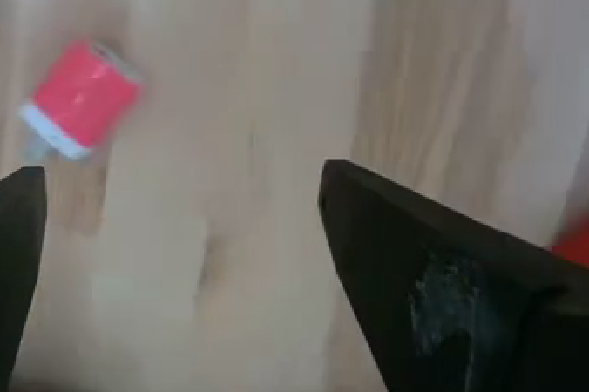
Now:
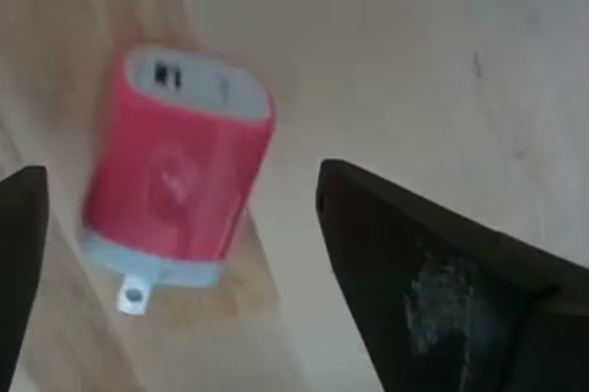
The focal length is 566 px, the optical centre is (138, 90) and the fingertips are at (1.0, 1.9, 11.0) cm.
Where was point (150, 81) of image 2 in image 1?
[93, 49]
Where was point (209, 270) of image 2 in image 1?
[78, 150]
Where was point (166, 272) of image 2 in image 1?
[55, 137]
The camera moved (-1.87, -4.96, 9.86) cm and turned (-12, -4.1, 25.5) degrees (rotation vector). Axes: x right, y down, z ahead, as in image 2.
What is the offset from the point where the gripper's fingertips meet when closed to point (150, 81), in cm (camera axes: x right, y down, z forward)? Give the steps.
Match in image 1: (93, 49)
Lens distortion: small
With the camera's turn undone = (93, 49) rotated by (12, 4.1, -25.5) degrees = (91, -54)
Shift in y = -54 - 81 = -135 px
Pixels from centre = -54 - 90 = -144 px
Depth = (focal length * move down - pixels from centre * move ahead) / shift = (566 * (-4.96) - (-144) * 9.86) / (-135) = (-2807.36 - (-1419.84)) / (-135) = -1387.52 / (-135) = 10.3 cm
Right of the camera = (x - centre x) * depth / focal length = (150 - 138) * 10.3 / 566 = 0.2 cm
Down from the camera = (y - centre y) * depth / focal length = (81 - 90) * 10.3 / 566 = -0.2 cm
From the fingertips = (right, down, depth) - fingertips = (0.2, -0.2, 10.3) - (1.0, 1.9, 11.0) = (-0.8, -2.1, -0.7) cm
Between the fingers? no
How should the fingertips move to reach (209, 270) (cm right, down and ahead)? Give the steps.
Match in image 1: (78, 150)
Lens distortion: small
With the camera's turn undone = (78, 150) rotated by (12, 4.1, -25.5) degrees = (123, 46)
Shift in y = 46 - 270 = -224 px
Pixels from centre = 46 - 90 = -44 px
Depth = (focal length * move down - pixels from centre * move ahead) / shift = (566 * (-4.96) - (-44) * 9.86) / (-224) = (-2807.36 - (-433.84)) / (-224) = -2373.52 / (-224) = 10.6 cm
Right of the camera = (x - centre x) * depth / focal length = (209 - 138) * 10.6 / 566 = 1.3 cm
Down from the camera = (y - centre y) * depth / focal length = (270 - 90) * 10.6 / 566 = 3.4 cm
From the fingertips = (right, down, depth) - fingertips = (1.3, 3.4, 10.6) - (1.0, 1.9, 11.0) = (0.3, 1.5, -0.4) cm
Between the fingers? maybe
